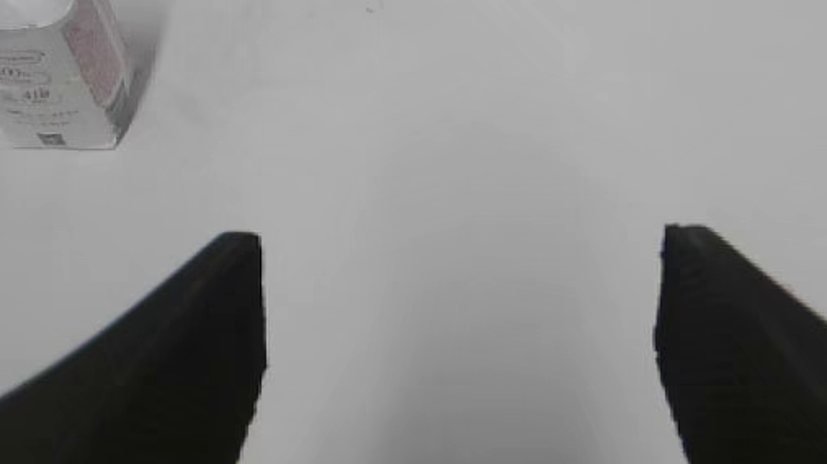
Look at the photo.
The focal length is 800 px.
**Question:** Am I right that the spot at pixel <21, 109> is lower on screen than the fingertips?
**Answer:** No.

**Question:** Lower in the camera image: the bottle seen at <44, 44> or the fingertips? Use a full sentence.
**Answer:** In the camera image, the fingertips appear lower than the bottle seen at <44, 44>.

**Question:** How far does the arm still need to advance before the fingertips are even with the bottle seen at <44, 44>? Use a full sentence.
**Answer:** Measured along the approach axis, the fingertips are short of the bottle seen at <44, 44> by 22.9 cm.

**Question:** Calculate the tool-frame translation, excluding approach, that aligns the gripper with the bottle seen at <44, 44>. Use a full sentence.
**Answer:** Move the gripper 17.4 cm to the left and 3.9 cm down.

